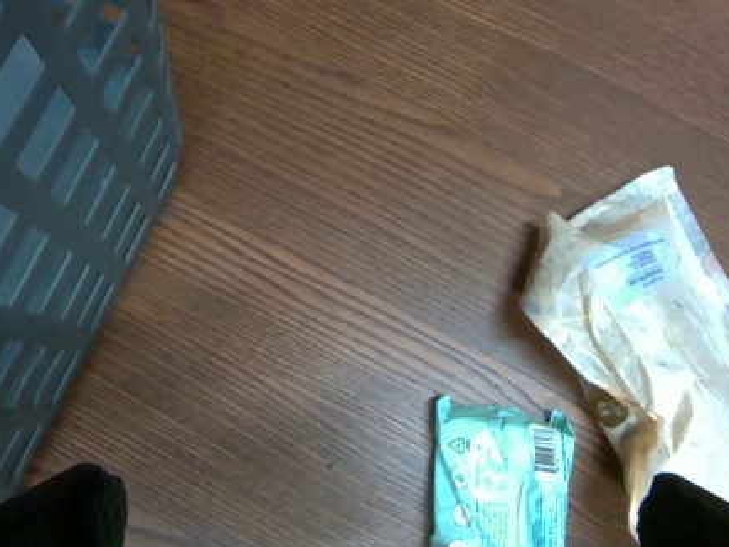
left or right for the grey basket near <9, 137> left
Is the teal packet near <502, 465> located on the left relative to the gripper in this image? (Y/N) N
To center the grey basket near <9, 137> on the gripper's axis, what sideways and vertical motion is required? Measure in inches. left: 3.8, then up: 1.9
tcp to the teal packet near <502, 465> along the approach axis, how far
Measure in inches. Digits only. 6.1
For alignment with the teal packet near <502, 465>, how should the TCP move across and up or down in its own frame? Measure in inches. right: 2.7, then down: 5.3
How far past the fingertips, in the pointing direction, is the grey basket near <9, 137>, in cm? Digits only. 7.6
